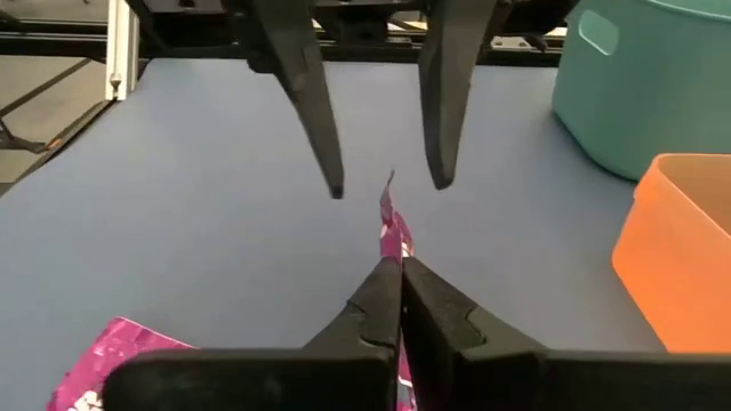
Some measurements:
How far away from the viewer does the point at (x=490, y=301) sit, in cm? About 19.7 centimeters from the camera.
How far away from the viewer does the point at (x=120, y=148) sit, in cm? About 28.7 centimeters from the camera.
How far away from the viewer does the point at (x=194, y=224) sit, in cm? About 23.0 centimeters from the camera.
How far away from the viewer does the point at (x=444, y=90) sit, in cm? About 12.7 centimeters from the camera.
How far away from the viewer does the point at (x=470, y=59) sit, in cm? About 12.8 centimeters from the camera.
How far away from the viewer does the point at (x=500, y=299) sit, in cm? About 19.8 centimeters from the camera.
